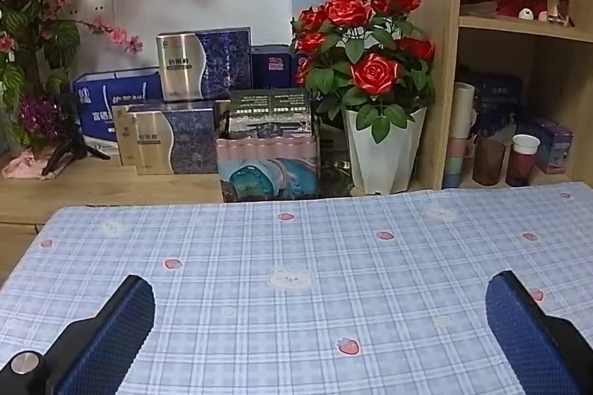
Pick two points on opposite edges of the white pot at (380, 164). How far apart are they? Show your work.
Actual span ≈ 13.7 cm
Edges: (350, 152), (416, 151)
Apparent span = √((416 - 350)² + (152 - 151)²) = 66 px
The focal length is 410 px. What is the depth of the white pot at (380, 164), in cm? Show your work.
Depth = focal length × actual span / apparent span = 410 × 13.7 / 66 = 85.1 cm
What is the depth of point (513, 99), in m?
1.060
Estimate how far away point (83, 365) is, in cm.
7.0
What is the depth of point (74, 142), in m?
1.018
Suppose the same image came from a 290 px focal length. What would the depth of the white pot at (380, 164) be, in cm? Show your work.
Depth = focal length × actual span / apparent span = 290 × 13.7 / 66 = 60.2 cm
